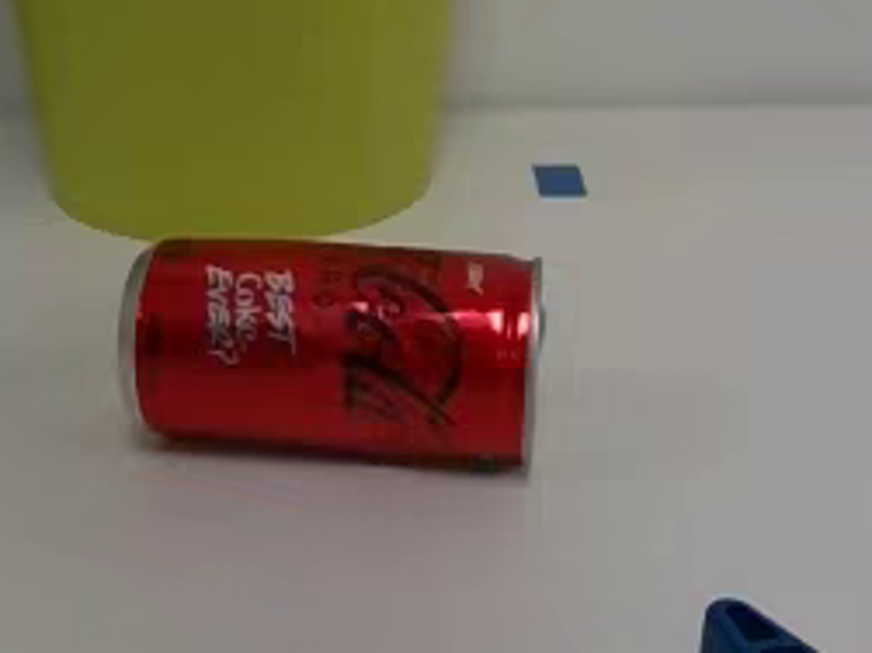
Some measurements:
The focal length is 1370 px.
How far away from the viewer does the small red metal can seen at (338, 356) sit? 334 mm
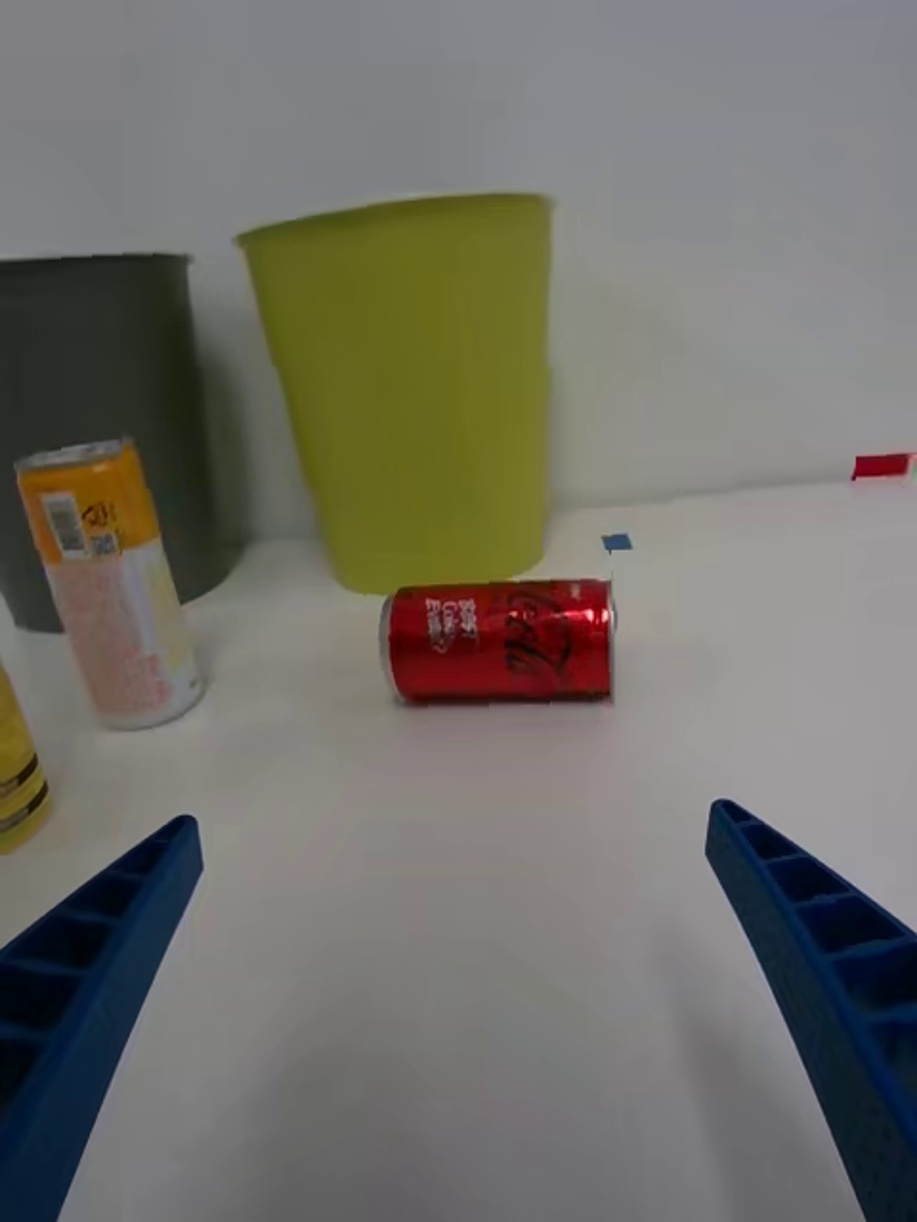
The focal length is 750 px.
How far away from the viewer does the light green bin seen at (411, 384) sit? 434 mm
